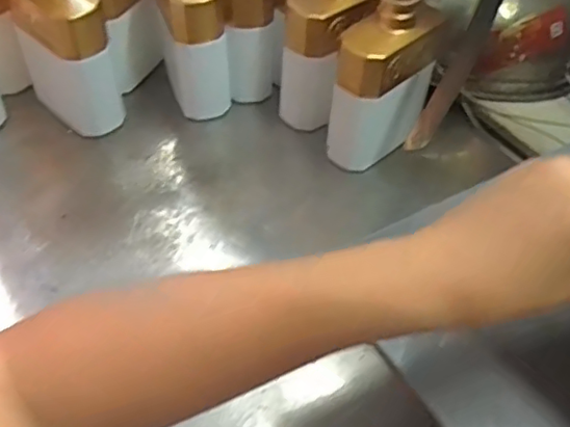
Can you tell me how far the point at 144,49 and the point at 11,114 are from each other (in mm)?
152

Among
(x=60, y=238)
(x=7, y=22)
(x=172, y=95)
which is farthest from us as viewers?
(x=172, y=95)

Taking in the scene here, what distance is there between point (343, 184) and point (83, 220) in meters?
0.253

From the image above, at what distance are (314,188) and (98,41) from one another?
0.246m

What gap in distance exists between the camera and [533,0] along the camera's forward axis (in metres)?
0.634

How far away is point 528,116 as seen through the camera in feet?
2.231

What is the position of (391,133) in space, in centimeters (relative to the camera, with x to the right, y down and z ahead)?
(10.7, -8.0, 62.4)

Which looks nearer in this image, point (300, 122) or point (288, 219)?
point (288, 219)

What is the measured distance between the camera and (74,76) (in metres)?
0.592

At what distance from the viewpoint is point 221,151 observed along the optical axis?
651 millimetres

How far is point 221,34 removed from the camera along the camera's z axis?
0.613 m

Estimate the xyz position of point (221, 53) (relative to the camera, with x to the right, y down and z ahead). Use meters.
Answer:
(-0.063, -0.158, 0.626)

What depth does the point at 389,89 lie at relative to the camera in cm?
56.7

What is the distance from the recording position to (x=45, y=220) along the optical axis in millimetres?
568

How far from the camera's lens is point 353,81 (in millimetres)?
556

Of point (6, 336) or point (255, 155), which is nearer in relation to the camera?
point (6, 336)

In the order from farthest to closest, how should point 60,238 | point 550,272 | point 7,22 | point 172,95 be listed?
point 172,95 → point 7,22 → point 60,238 → point 550,272

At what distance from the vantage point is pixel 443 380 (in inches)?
13.42

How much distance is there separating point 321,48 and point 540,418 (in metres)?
0.391

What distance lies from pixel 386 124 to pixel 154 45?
278 millimetres

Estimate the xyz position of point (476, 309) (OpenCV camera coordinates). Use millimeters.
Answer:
(85, 42, 270)

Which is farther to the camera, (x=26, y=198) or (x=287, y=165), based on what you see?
(x=287, y=165)

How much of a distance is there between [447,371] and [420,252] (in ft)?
0.345
